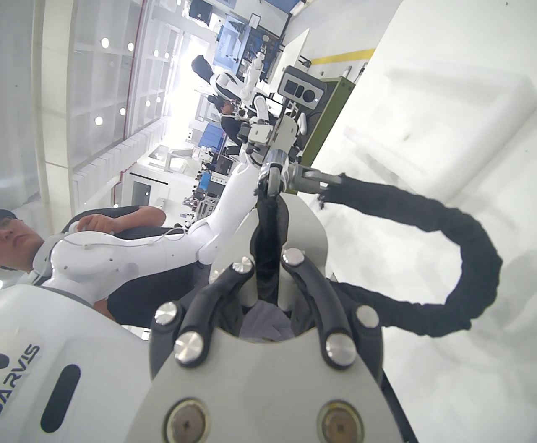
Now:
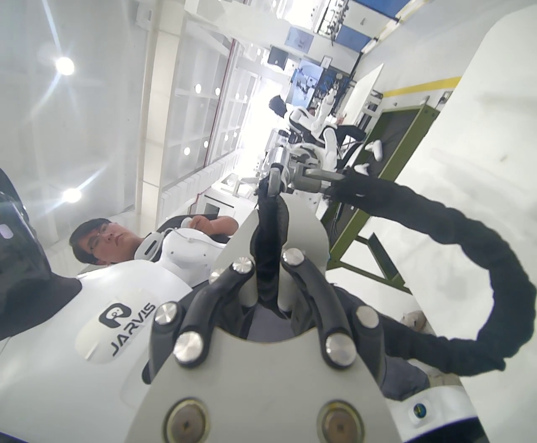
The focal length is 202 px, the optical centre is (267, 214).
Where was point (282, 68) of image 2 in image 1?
[207, 23]
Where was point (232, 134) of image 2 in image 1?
[155, 99]
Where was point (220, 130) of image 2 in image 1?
[139, 94]
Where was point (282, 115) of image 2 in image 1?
[207, 79]
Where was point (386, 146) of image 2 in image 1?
[309, 119]
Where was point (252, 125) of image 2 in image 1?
[178, 89]
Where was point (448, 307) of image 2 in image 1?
[357, 280]
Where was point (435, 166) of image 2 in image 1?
[348, 144]
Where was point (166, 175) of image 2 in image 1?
[75, 152]
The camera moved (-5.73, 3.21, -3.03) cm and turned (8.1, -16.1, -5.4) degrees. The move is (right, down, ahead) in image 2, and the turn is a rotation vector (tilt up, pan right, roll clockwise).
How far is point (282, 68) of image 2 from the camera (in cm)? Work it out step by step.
In image 1: (207, 23)
Lens distortion: too large to triangulate
Estimated depth ≈ 545.1 cm
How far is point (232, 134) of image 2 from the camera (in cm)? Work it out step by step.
In image 1: (155, 99)
Lens distortion: small
Corrected for the turn = (155, 99) rotated by (-8.1, 16.1, 5.4) degrees = (233, 137)
Shift in y = 137 - 134 = 3 px, too small to triangulate
Estimated depth ≈ 680.9 cm
